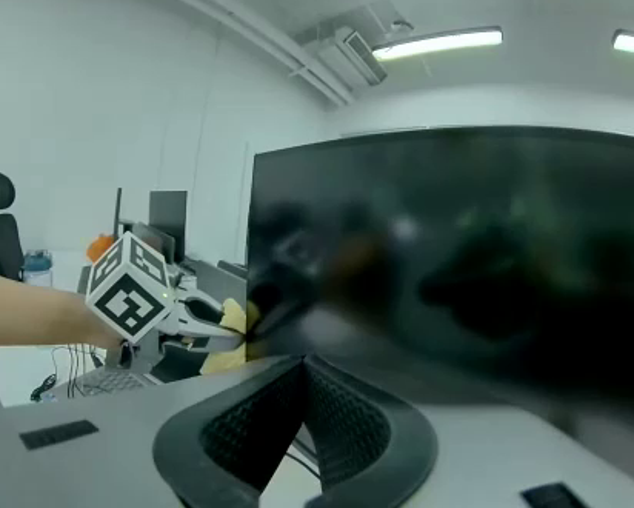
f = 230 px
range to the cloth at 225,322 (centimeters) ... 31
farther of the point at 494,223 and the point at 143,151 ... point at 143,151
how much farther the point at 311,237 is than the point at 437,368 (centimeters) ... 7
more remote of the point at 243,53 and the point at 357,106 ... point at 357,106
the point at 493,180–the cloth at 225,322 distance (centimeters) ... 34
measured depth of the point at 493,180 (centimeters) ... 11
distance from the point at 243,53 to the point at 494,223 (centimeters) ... 283
